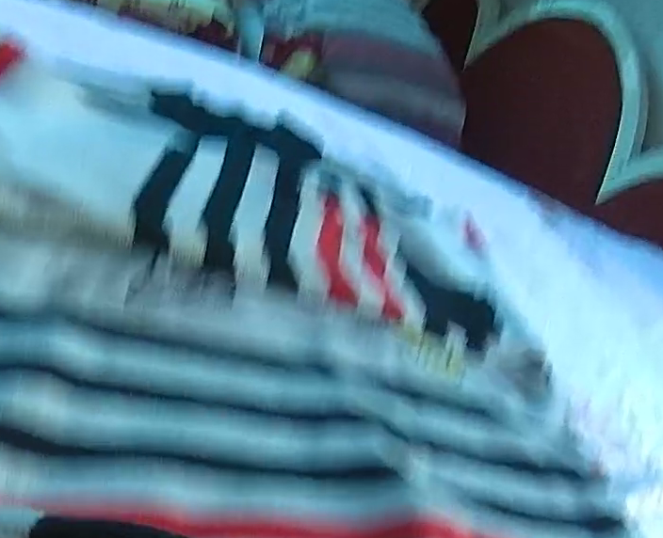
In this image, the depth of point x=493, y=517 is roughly 0.347 meters.
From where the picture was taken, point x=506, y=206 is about 0.871 meters away.
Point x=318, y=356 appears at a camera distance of 0.370 meters.
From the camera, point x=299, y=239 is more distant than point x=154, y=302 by 0.094 meters.
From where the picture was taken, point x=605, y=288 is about 0.858 meters away.
